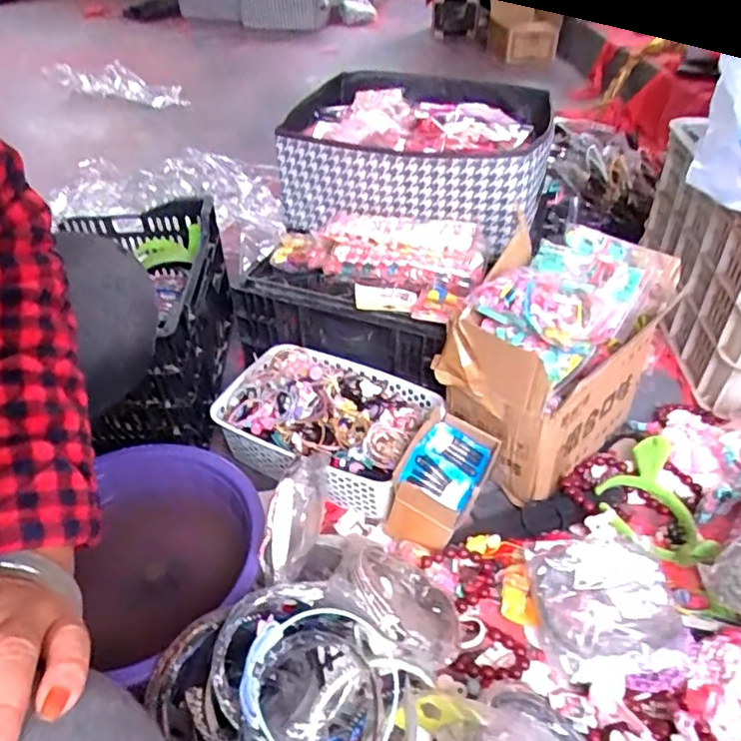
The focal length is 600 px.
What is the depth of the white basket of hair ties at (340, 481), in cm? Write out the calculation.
Edges: (209, 410), (391, 482)
Actual size ≈ 28.0 cm
Size in pixels = sqrt((391 - 209)^2 + (482 - 410)^2) = 196 px
Depth = focal length * actual size / size in pixels = 600 * 28.0 / 196 = 85.7 cm
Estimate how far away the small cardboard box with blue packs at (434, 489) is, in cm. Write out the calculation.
Edges: (463, 420), (398, 540)
Actual size ≈ 17.4 cm
Size in pixels = sqrt((463 - 398)^2 + (540 - 420)^2) = 136 px
Depth = focal length * actual size / size in pixels = 600 * 17.4 / 136 = 76.8 cm
